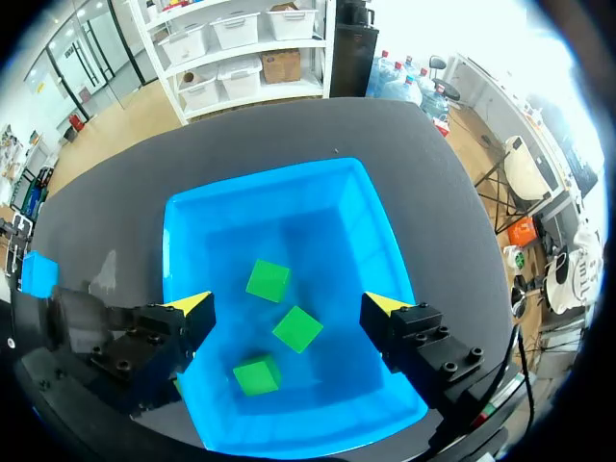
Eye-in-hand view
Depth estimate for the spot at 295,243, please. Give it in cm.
20.3

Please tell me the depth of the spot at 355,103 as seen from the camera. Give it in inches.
11.8

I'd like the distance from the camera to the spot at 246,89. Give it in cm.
112.6

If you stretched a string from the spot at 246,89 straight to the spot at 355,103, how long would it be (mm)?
1170

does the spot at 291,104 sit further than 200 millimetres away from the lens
yes

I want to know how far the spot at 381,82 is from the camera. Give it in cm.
107.4

